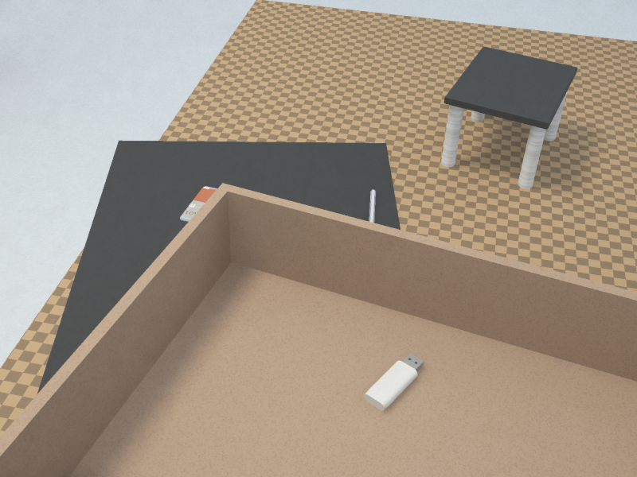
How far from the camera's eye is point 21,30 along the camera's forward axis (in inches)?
93.35

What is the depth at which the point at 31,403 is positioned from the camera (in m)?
0.443

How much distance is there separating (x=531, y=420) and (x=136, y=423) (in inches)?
10.38

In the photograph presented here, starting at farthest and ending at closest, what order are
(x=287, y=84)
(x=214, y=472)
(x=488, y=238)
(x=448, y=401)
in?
(x=287, y=84) → (x=488, y=238) → (x=448, y=401) → (x=214, y=472)

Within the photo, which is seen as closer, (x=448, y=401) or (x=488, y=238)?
(x=448, y=401)

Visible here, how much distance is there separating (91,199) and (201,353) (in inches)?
48.67

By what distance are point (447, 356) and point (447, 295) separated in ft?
0.146

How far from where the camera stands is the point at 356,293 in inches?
24.28

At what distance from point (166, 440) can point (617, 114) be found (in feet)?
2.016

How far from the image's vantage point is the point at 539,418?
53.4 cm

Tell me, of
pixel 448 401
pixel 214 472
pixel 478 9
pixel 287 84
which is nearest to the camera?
pixel 214 472

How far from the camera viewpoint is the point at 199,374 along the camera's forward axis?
1.824 feet

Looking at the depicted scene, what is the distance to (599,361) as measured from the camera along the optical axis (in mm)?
564

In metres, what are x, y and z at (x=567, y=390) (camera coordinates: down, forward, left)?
(0.107, 0.553, -0.174)

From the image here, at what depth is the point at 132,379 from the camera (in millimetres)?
537

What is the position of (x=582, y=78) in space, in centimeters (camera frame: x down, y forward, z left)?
(-18.9, 93.0, -31.0)

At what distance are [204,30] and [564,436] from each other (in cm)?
209.3

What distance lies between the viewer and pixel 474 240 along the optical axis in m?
0.689

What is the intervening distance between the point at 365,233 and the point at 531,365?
153 millimetres

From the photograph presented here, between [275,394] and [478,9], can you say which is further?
[478,9]

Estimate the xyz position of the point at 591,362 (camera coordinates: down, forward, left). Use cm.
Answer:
(8.9, 56.7, -19.6)

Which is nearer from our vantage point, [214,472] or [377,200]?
[214,472]

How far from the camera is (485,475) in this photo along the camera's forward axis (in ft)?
1.635
